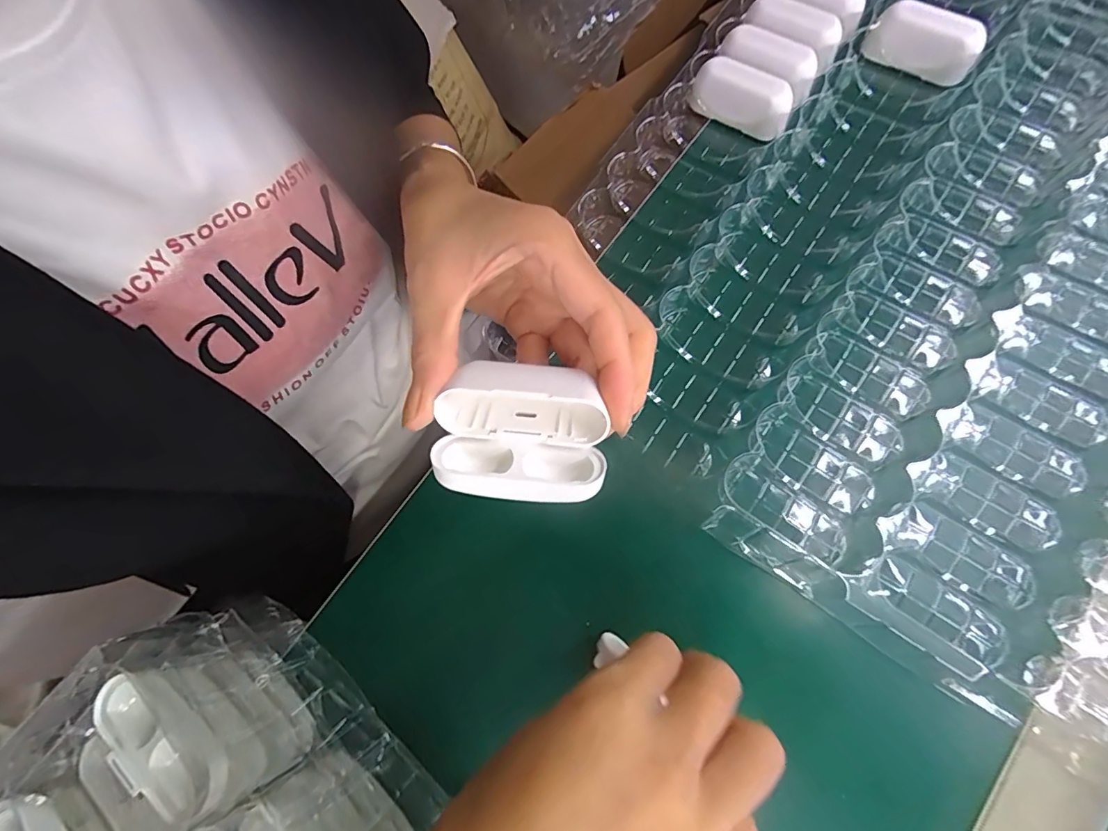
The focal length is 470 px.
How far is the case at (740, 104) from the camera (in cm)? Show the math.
Edges: (693, 78), (788, 118)
Physical span ≈ 6.6 cm
Span in pixels = sqrt((788 - 693)^2 + (118 - 78)^2) = 103 px
Depth = focal length * physical span / span in pixels = 470 * 6.6 / 103 = 30.1 cm
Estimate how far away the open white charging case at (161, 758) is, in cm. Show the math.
Edges: (104, 684), (214, 811)
Physical span ≈ 6.9 cm
Span in pixels = sqrt((214 - 104)^2 + (811 - 684)^2) = 168 px
Depth = focal length * physical span / span in pixels = 470 * 6.9 / 168 = 19.3 cm
